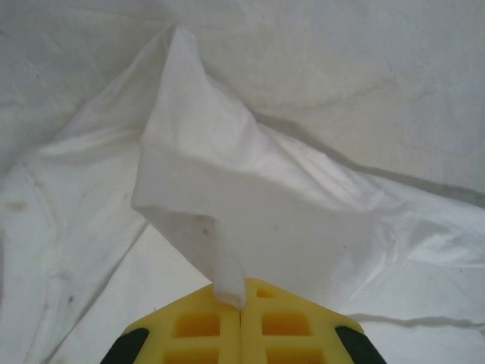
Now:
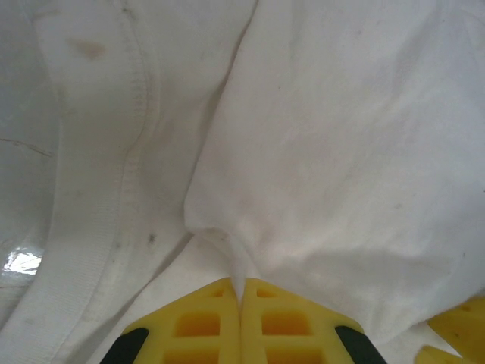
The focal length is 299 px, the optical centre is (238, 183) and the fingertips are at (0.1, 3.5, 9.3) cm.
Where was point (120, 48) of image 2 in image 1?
[34, 202]
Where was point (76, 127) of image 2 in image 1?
[13, 242]
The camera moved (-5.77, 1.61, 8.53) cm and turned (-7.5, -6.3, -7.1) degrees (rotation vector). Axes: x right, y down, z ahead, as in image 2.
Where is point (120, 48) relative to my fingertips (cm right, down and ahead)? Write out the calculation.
In image 1: (34, 202)
Lens distortion: small
With the camera's turn undone = (34, 202) rotated by (7.5, 6.3, 7.1) degrees = (80, 141)
Shift in y = 141 - 48 = 93 px
Pixels from centre = 141 - 183 = -42 px
Depth = (focal length × move down - pixels from centre × move ahead) / shift = (299 × 1.61 - (-42) × 8.53) / 93 = (481.39 - (-358.26)) / 93 = 839.65 / 93 = 9.0 cm
Right of the camera = (x - centre x) × depth / focal length = (120 - 238) × 9.0 / 299 = -3.6 cm
Down from the camera = (y - centre y) × depth / focal length = (48 - 183) × 9.0 / 299 = -4.1 cm
Offset = (right, down, depth) - fingertips = (-3.6, -4.1, 9.0) - (0.1, 3.5, 9.3) = (-3.7, -7.6, -0.3) cm
Between the fingers? no
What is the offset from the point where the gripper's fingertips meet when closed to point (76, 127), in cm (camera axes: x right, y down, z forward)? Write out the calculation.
In image 1: (13, 242)
Lens distortion: small
With the camera's turn undone = (13, 242) rotated by (7.5, 6.3, 7.1) degrees = (60, 176)
Shift in y = 176 - 127 = 49 px
Pixels from centre = 176 - 183 = -7 px
Depth = (focal length × move down - pixels from centre × move ahead) / shift = (299 × 1.61 - (-7) × 8.53) / 49 = (481.39 - (-59.71)) / 49 = 541.1 / 49 = 11.0 cm
Right of the camera = (x - centre x) × depth / focal length = (76 - 238) × 11.0 / 299 = -6.0 cm
Down from the camera = (y - centre y) × depth / focal length = (127 - 183) × 11.0 / 299 = -2.1 cm
Offset = (right, down, depth) - fingertips = (-6.0, -2.1, 11.0) - (0.1, 3.5, 9.3) = (-6.1, -5.6, 1.7) cm
Between the fingers? no
